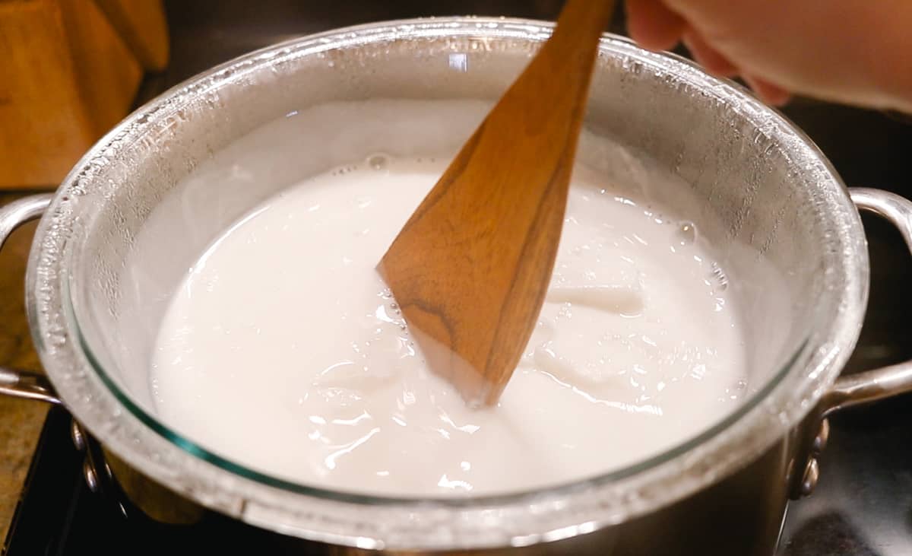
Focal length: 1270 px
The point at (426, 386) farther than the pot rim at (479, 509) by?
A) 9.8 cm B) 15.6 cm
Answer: A
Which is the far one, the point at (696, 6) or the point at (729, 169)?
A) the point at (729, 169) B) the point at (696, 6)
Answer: A
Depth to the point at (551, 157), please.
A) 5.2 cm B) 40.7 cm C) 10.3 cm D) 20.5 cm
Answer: B
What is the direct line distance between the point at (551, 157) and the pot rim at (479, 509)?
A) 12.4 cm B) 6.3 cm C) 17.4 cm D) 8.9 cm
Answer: A
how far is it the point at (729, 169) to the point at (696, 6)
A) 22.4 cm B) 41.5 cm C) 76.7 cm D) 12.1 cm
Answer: D
